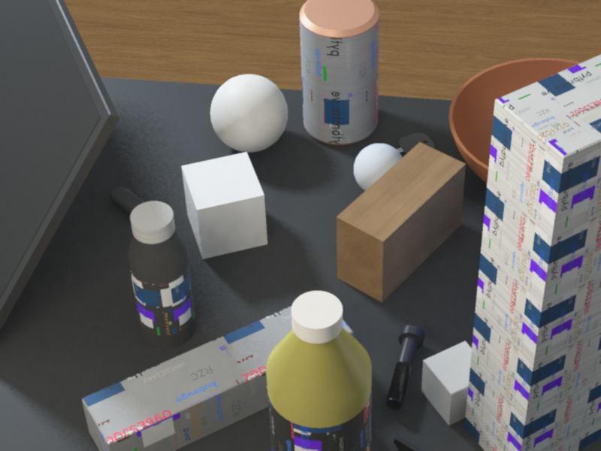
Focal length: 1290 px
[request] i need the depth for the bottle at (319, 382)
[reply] about 0.766 m
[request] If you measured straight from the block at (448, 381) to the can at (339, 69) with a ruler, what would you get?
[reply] about 0.304 m
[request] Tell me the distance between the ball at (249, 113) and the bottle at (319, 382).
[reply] about 0.371 m
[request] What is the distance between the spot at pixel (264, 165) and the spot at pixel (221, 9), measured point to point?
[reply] about 1.741 m
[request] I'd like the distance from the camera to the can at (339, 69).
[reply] about 1.070 m
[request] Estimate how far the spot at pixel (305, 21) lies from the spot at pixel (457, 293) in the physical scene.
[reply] about 0.257 m
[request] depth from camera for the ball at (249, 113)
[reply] about 1.082 m
